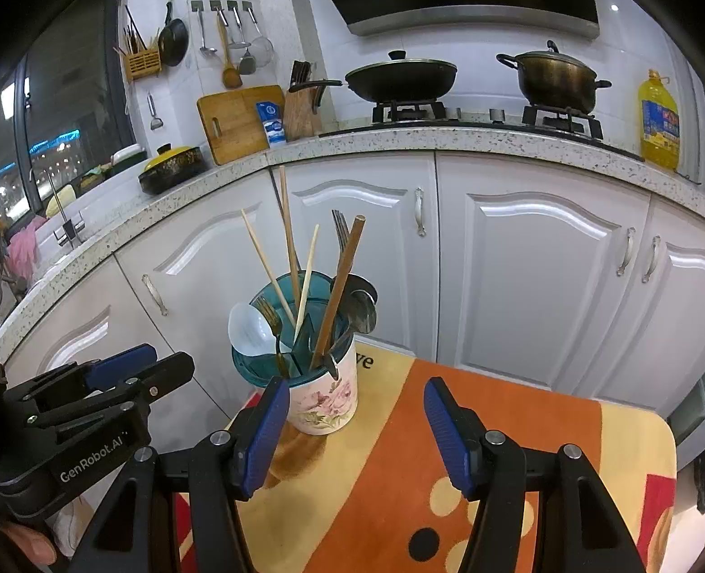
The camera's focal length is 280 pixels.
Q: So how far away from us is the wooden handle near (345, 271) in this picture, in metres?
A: 0.152 m
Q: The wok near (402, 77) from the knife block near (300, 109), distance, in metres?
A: 0.481 m
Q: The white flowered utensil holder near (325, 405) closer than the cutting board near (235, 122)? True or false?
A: true
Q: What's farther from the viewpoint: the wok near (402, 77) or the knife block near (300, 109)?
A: the knife block
